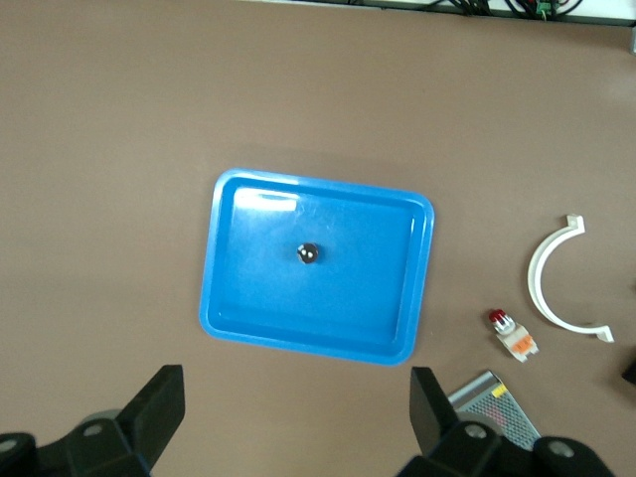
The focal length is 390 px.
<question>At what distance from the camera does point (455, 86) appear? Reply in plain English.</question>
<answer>The range from the camera to point (455, 86) is 59.1 centimetres.</answer>
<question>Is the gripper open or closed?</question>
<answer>Open</answer>
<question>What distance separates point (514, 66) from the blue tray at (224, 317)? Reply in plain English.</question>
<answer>The real-world distance between point (514, 66) and the blue tray at (224, 317) is approximately 60.0 centimetres.</answer>
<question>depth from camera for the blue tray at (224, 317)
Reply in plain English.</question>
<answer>Measured from the camera, the blue tray at (224, 317) is 62.2 centimetres away.</answer>
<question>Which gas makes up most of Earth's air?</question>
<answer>Nitrogen</answer>
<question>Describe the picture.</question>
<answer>A blue tray holding a small shiny ball sits on a plain brownish surface, with a white curved piece, a small part with a red end and a metal perforated box to the right, and black gripper fingers at the bottom.</answer>
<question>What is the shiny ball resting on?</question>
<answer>A blue tray</answer>
